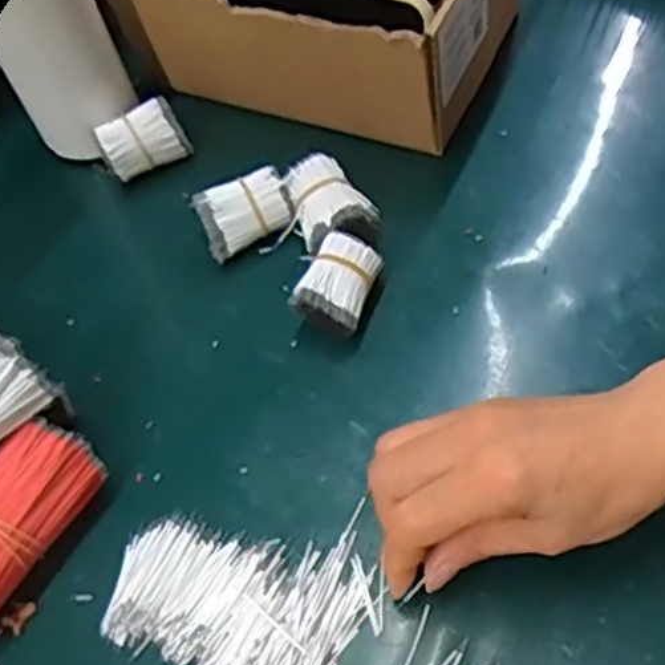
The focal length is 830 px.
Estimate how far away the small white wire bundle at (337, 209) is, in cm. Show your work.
Opposite edges: (288, 169), (374, 241)
Physical span ~ 6.3 cm
Apparent span = sqrt((374 - 288)**2 + (241 - 169)**2) = 112 px
Distance = focal length * physical span / apparent span = 830 * 6.3 / 112 = 46.7 cm
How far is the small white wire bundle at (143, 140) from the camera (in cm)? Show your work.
Opposite edges: (105, 162), (180, 123)
Physical span ~ 5.1 cm
Apparent span = sqrt((180 - 105)**2 + (162 - 123)**2) = 85 px
Distance = focal length * physical span / apparent span = 830 * 5.1 / 85 = 49.8 cm
